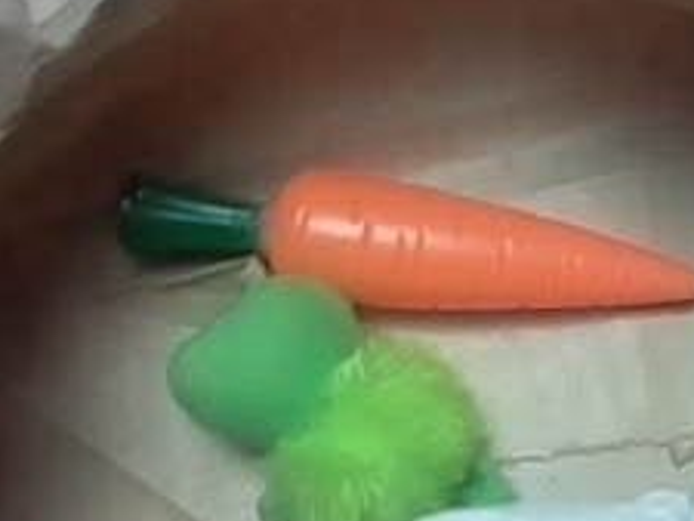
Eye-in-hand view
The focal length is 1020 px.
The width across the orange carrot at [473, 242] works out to 28 mm.
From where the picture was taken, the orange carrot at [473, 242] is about 247 mm away.
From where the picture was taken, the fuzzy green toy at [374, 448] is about 219 mm away.
